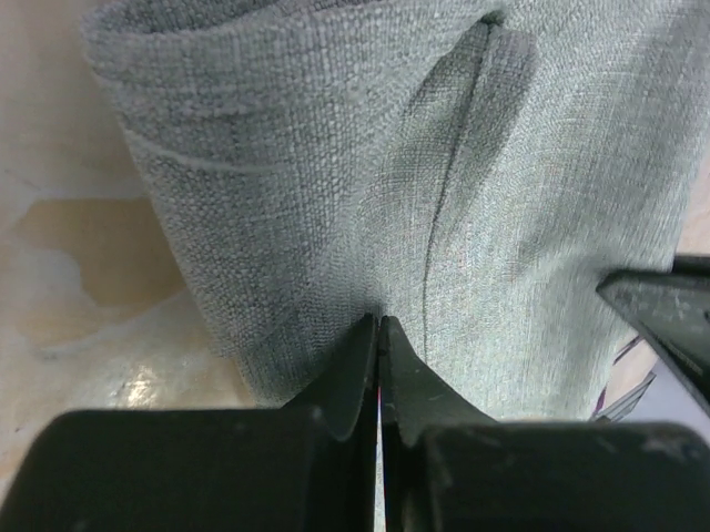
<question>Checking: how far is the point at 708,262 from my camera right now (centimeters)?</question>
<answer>16.2</answer>
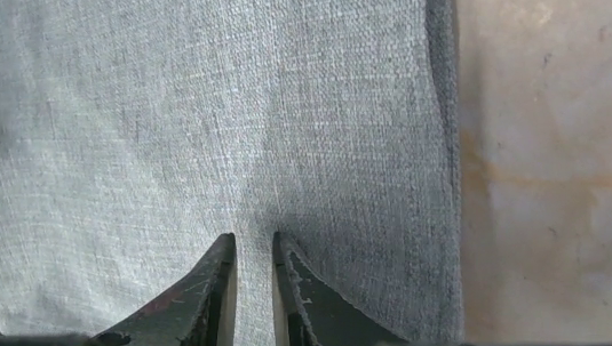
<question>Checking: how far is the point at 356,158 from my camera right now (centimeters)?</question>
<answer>12.8</answer>
